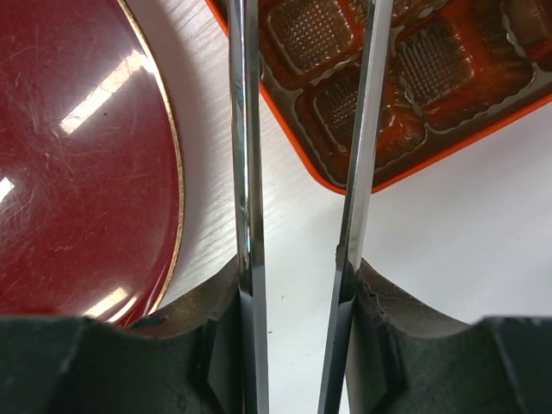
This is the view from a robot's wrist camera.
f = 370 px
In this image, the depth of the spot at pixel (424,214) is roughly 20 centimetres.
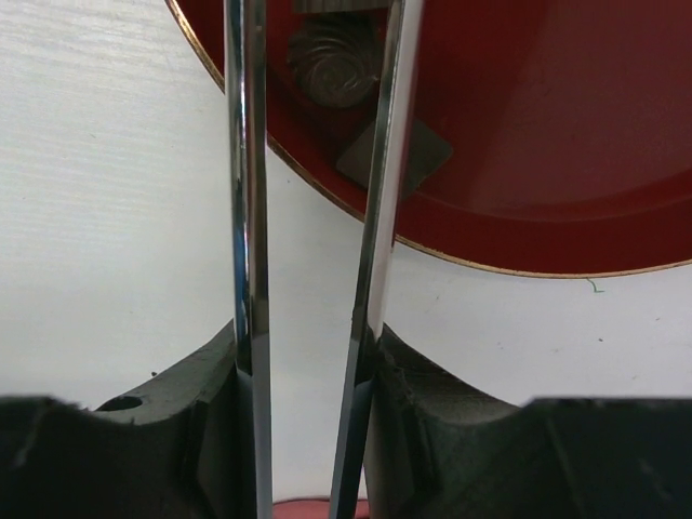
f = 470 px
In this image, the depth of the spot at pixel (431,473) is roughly 6 centimetres.
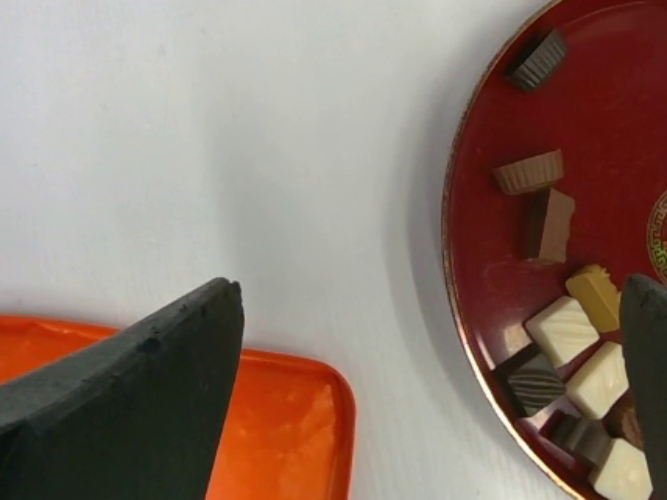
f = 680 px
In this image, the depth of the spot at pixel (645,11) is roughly 35 centimetres.
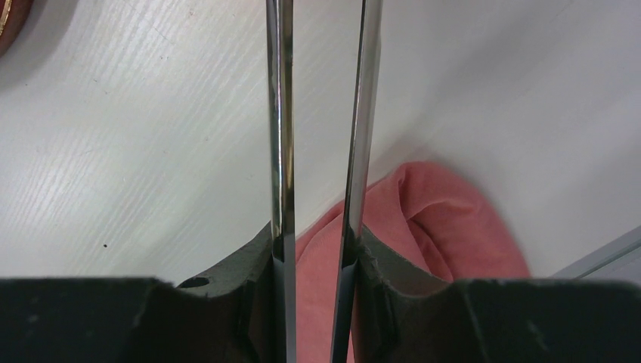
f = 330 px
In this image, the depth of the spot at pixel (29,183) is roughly 25 centimetres.
